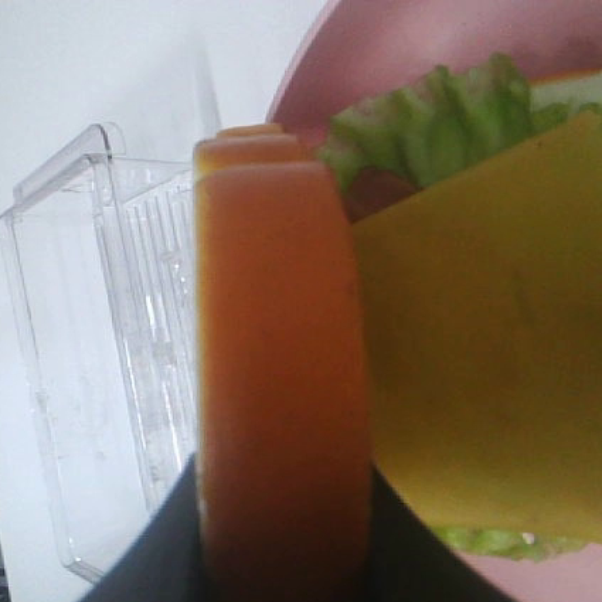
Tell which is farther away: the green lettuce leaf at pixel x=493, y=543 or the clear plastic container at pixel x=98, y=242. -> the clear plastic container
